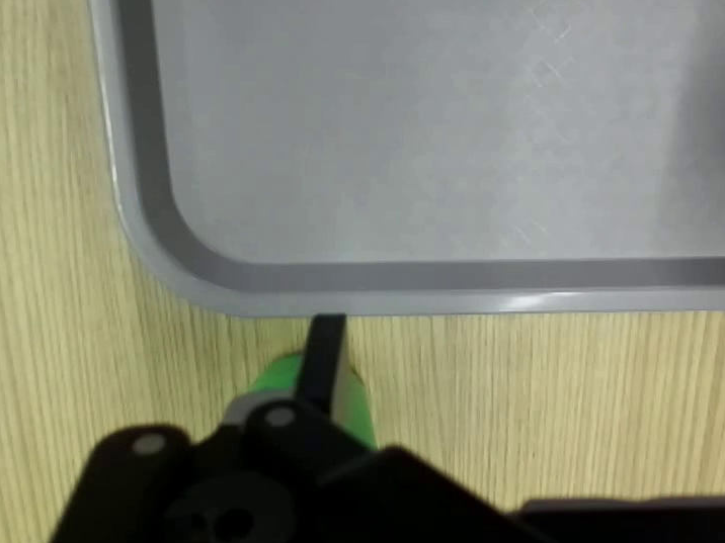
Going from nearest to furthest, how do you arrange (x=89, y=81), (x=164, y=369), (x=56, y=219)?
(x=89, y=81), (x=56, y=219), (x=164, y=369)

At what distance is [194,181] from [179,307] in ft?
0.201

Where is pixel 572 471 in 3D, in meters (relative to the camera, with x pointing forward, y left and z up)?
(0.372, -0.107, -0.102)

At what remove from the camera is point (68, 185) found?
32.8cm

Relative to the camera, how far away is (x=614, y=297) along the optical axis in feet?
1.059

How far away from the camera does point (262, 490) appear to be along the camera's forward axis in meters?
0.105

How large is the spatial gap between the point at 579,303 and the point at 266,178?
0.148 m

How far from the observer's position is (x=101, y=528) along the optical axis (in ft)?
0.299

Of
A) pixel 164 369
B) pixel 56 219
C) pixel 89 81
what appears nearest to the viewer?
pixel 89 81

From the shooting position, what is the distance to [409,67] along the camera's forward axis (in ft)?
1.002

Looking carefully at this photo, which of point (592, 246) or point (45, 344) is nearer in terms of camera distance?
point (592, 246)

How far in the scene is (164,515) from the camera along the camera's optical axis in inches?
3.98

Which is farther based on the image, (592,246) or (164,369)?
(164,369)

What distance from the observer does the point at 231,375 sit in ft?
1.173

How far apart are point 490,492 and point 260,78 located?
23.2 centimetres

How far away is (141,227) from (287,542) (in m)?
0.232

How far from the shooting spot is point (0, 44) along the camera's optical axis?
30.9 centimetres

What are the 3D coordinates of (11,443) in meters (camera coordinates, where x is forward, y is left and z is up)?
(0.372, 0.169, -0.083)

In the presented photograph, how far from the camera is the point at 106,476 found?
10.1 centimetres

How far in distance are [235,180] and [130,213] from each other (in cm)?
4.5

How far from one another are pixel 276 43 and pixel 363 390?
0.162 metres

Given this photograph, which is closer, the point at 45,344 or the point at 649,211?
the point at 649,211

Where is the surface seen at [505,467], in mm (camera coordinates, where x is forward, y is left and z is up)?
(372, -73, -99)
